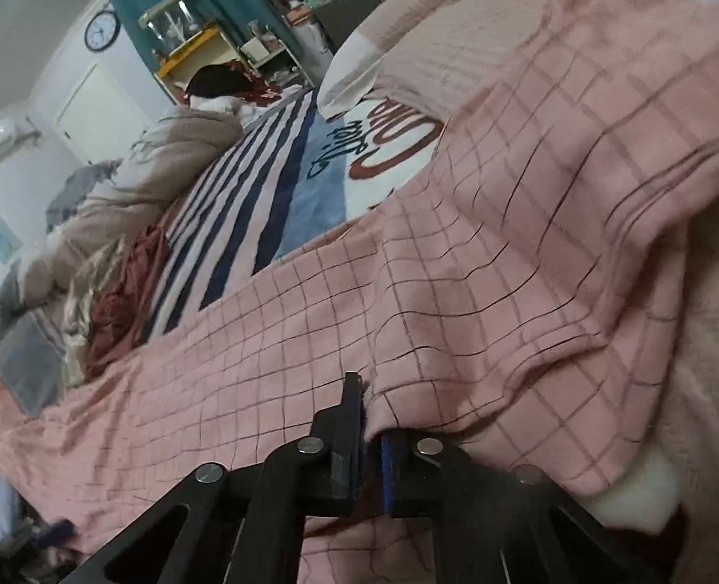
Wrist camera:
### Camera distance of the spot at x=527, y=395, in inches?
3.5 in

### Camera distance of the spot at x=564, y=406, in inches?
3.2 in

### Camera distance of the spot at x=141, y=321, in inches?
13.7 in

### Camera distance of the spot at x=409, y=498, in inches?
2.4 in

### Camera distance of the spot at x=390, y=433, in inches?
3.4 in

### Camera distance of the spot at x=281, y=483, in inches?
2.5 in

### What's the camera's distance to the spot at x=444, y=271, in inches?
5.1 in

